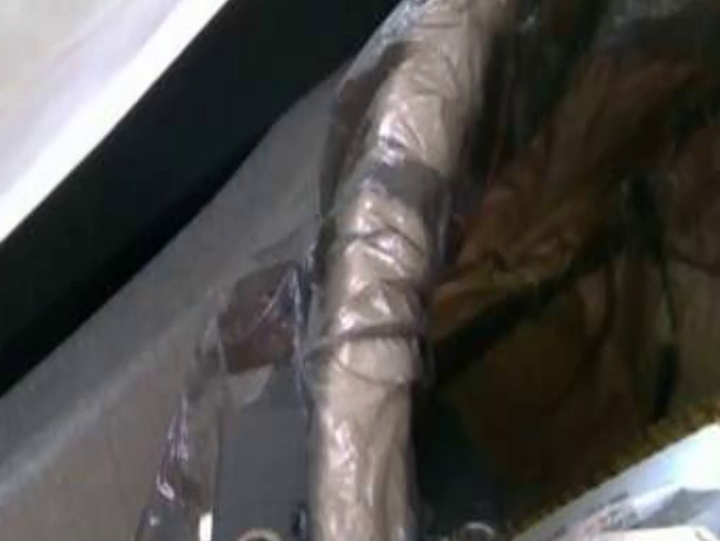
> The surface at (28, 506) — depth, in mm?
398 mm
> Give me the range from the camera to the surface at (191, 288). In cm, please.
46 cm
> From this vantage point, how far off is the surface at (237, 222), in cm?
50 cm
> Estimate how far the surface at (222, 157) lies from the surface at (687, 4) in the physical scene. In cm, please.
35 cm
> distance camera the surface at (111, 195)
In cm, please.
42 cm
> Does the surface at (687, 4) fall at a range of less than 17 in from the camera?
Yes
